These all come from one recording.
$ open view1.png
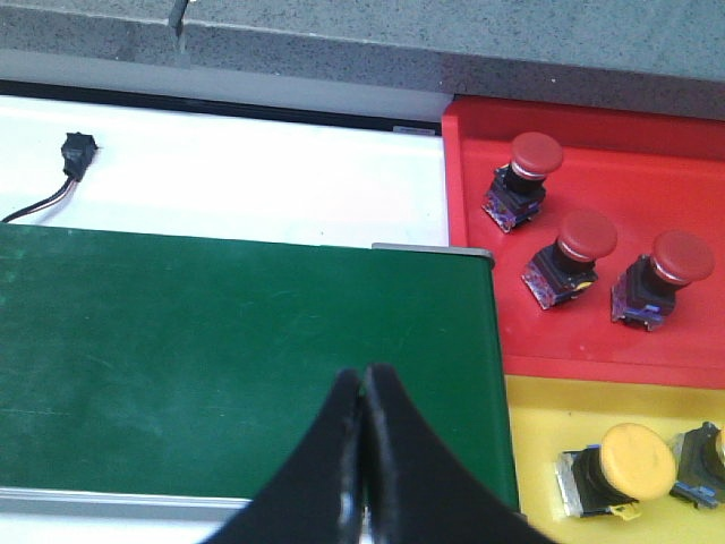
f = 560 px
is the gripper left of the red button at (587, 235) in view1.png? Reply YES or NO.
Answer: YES
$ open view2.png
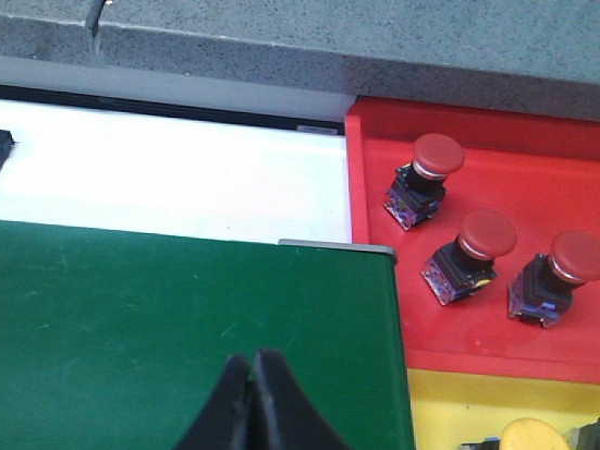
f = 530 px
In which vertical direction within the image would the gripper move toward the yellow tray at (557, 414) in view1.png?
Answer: down
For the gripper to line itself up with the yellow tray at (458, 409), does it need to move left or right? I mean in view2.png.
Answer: right
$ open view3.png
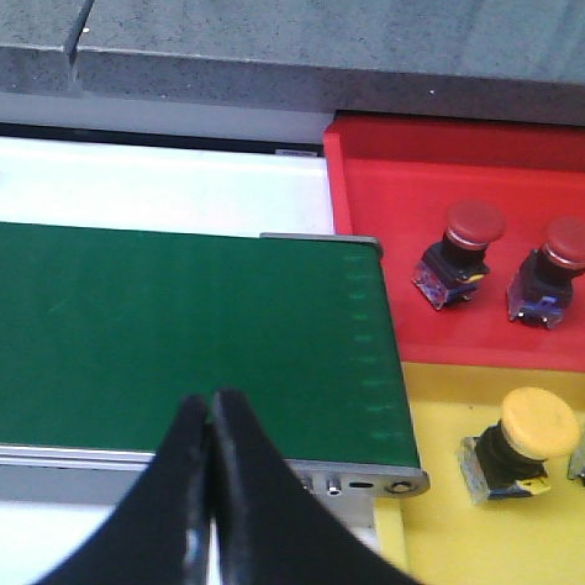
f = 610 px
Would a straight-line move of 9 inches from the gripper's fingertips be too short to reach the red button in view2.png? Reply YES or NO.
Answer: YES
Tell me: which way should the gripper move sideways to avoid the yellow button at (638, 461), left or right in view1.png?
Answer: left
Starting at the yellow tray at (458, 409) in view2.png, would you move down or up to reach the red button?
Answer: up
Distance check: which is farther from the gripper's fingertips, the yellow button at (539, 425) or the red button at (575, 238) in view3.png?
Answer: red button
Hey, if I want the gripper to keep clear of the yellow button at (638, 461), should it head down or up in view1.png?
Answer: up
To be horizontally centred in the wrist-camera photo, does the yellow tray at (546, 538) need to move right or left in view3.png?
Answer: left
